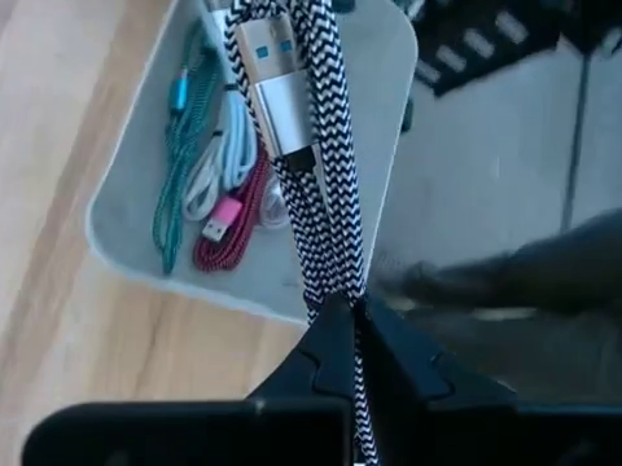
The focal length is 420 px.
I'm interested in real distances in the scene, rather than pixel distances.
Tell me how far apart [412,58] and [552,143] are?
209.2cm

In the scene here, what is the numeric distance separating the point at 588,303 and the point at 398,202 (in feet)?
2.470

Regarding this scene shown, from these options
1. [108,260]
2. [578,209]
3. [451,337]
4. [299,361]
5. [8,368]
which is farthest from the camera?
[578,209]

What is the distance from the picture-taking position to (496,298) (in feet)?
3.353

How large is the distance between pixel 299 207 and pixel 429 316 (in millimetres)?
1075

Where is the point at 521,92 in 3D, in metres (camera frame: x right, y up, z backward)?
(0.964, 0.644, -1.906)

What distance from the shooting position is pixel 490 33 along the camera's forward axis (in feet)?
1.612

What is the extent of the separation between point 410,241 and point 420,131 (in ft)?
1.372

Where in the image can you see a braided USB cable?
(310,168)

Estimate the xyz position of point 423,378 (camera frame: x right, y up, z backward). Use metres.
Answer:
(0.017, -0.022, -0.064)

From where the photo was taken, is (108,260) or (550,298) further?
(550,298)

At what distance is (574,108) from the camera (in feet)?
6.975

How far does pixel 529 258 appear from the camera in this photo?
94.5 cm

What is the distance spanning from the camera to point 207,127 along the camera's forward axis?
26.1cm

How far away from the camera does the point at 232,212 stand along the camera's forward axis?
10.35 inches

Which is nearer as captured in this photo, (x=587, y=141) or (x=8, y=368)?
(x=8, y=368)

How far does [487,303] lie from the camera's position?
105.0 centimetres

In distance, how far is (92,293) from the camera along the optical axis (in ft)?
0.772
